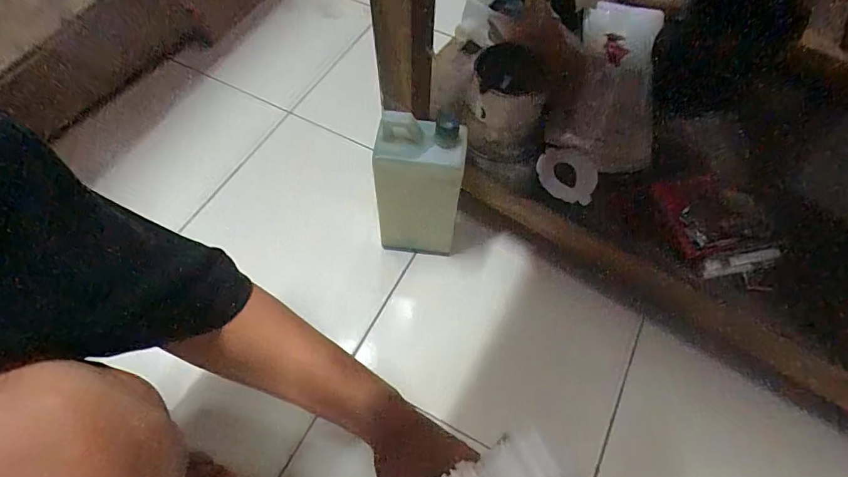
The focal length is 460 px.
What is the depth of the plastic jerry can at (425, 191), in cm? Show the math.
Edges: (409, 112), (409, 251)
Actual size ~ 16.2 cm
Apparent size = 251 - 112 = 139 px
Depth = focal length * actual size / apparent size = 460 * 16.2 / 139 = 53.6 cm
